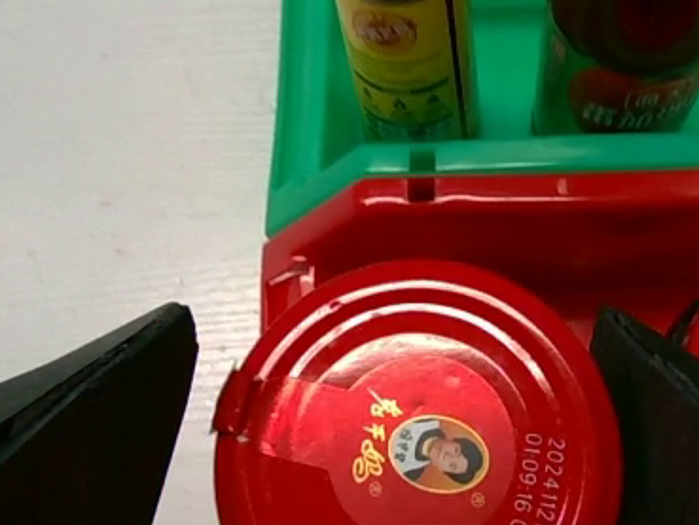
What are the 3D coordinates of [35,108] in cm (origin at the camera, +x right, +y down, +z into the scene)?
(-12.9, -6.4, 31.7)

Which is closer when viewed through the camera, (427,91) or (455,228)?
(455,228)

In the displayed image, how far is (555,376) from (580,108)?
0.417 feet

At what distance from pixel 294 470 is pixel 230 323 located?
0.531 ft

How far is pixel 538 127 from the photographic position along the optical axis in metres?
0.255

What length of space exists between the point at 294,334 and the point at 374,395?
0.055ft

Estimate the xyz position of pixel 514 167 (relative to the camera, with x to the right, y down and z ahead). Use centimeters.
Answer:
(4.4, -2.5, 19.4)

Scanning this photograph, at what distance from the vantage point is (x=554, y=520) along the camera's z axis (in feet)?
0.347

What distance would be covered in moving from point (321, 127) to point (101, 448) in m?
0.153

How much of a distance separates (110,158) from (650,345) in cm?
24.2

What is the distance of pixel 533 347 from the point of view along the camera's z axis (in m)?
0.113

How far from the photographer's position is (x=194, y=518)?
10.07 inches

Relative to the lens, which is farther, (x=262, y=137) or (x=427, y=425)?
(x=262, y=137)

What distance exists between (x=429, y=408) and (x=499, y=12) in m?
0.223

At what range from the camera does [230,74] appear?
308 mm

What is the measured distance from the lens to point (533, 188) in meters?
0.190

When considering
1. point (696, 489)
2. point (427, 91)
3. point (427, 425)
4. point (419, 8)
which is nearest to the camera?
point (696, 489)

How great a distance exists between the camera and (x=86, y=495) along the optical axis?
0.360ft

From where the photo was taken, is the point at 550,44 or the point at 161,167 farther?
the point at 161,167

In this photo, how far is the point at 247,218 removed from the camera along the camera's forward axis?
287 millimetres

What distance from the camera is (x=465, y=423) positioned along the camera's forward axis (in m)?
0.113

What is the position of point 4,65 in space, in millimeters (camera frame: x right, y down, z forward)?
(-146, -84, 326)

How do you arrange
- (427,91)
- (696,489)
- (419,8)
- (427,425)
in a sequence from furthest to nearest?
(427,91) > (419,8) > (427,425) > (696,489)
